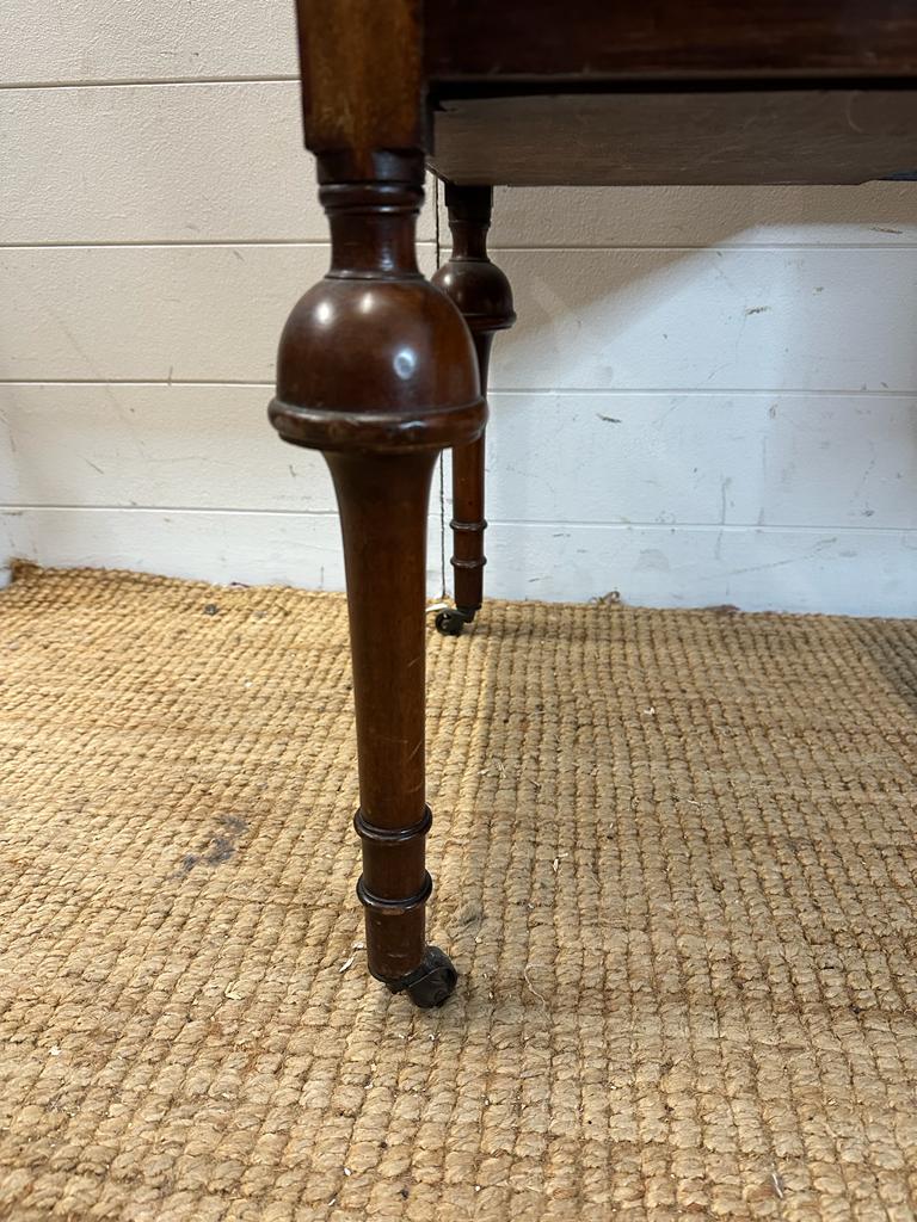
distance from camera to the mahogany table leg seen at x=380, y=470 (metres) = 0.628
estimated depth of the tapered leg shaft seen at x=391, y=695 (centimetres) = 69.0
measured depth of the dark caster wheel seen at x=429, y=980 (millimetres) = 764
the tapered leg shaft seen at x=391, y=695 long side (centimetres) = 28.1
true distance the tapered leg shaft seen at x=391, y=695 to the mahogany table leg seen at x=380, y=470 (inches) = 5.1
